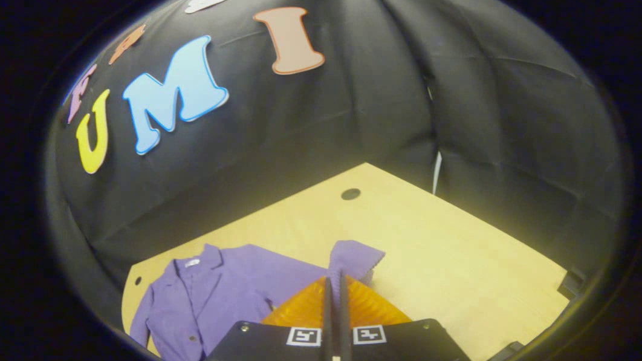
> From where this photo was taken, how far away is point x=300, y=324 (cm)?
7.0
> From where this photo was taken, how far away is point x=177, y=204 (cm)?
47.8
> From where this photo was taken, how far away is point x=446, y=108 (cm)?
46.1
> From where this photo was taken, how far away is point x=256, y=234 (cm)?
46.3
